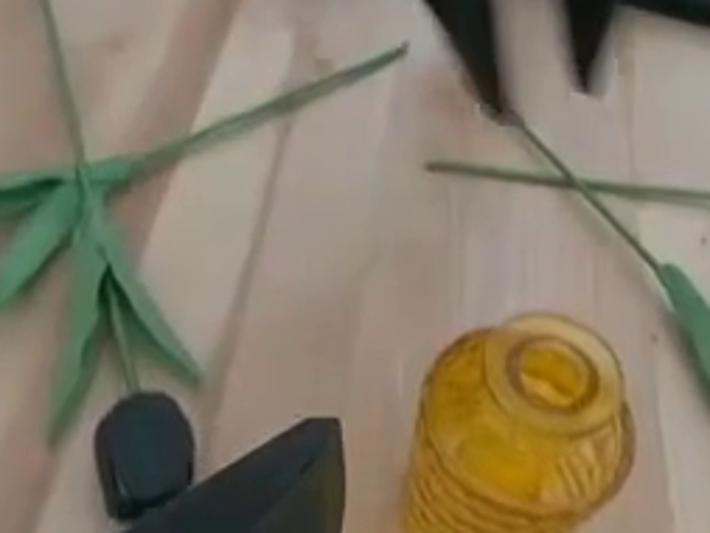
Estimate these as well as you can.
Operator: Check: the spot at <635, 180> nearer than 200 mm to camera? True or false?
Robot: False
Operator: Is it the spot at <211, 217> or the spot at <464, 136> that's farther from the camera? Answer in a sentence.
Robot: Between the spot at <464, 136> and the spot at <211, 217>, the one that lies farther from the camera is the spot at <464, 136>.
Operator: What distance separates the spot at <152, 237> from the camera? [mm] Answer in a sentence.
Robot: The range from the camera to the spot at <152, 237> is 413 mm.
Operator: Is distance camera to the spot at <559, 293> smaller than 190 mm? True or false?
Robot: False
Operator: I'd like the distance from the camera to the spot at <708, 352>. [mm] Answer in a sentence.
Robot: The camera is separated from the spot at <708, 352> by 404 mm.
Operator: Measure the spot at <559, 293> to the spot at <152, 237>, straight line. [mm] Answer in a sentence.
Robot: The distance separating the spot at <559, 293> and the spot at <152, 237> is roughly 187 mm.
